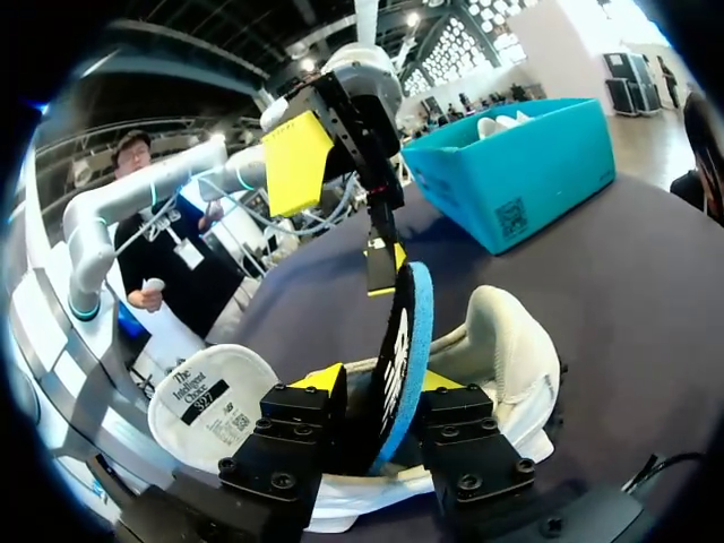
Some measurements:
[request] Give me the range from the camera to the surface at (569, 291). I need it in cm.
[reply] 17.8
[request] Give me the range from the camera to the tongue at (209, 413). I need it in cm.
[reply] 8.9
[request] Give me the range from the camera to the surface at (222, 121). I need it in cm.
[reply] 442.3
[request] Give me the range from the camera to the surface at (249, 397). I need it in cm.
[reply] 11.2
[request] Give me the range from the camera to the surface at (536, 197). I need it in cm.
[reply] 23.6
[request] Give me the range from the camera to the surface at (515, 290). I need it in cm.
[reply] 22.2
